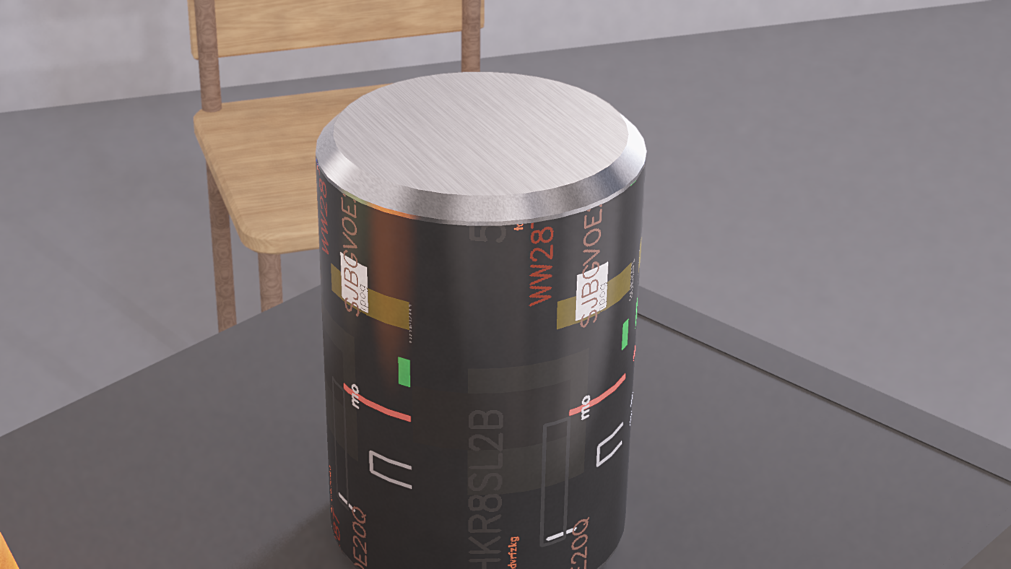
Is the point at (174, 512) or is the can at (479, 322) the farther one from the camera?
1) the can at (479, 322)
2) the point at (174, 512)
2)
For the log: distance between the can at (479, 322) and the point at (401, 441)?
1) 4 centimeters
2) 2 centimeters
1)
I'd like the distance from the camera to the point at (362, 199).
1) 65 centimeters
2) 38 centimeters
2)
